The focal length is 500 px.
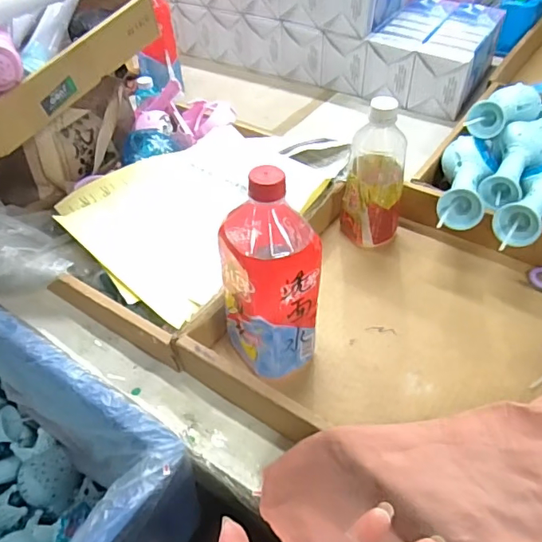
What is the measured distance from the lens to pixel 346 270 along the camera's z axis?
627 mm

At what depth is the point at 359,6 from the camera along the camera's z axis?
2.772 ft

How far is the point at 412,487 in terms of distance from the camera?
38.1 cm

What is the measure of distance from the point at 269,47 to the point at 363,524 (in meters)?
0.923

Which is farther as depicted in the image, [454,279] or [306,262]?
[454,279]

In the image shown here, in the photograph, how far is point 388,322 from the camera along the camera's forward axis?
564 millimetres

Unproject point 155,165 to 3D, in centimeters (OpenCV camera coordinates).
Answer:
(-16.1, -14.7, 69.4)

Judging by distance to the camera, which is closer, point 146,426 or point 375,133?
point 146,426

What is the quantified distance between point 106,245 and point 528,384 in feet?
1.561

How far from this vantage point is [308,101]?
0.973 metres

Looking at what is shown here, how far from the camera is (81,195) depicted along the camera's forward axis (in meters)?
0.648

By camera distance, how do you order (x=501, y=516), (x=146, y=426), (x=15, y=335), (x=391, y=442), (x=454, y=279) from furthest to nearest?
(x=454, y=279) > (x=15, y=335) > (x=146, y=426) > (x=391, y=442) > (x=501, y=516)

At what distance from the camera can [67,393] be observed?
49.7cm

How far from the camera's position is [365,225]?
2.069 feet

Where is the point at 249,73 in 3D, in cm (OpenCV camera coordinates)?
(-4.5, -41.9, 106.1)

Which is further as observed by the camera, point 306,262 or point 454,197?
point 454,197

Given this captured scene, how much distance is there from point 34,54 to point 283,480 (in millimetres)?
542

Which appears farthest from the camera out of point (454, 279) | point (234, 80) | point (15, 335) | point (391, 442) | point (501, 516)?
point (234, 80)

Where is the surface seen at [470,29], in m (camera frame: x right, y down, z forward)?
(0.351, -0.425, 0.878)

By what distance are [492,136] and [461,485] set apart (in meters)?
0.486

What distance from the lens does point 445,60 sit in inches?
32.24

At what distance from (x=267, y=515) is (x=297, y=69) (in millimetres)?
826

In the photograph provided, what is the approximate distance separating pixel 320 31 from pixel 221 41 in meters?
0.250
